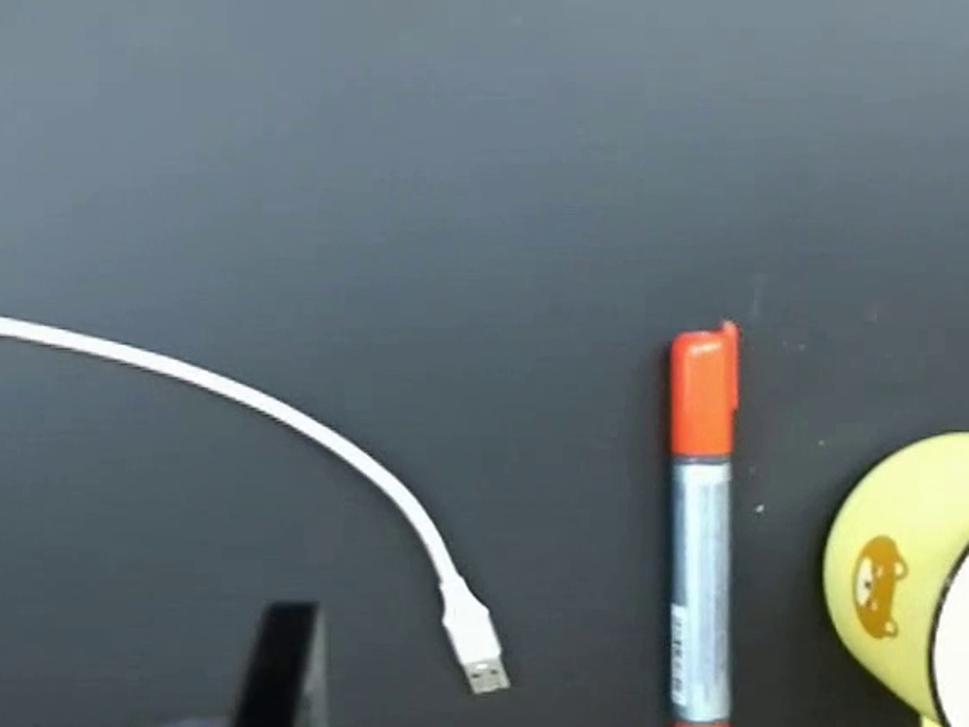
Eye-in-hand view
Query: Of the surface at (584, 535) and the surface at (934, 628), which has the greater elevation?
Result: the surface at (934, 628)
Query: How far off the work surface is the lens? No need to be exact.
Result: 38 centimetres
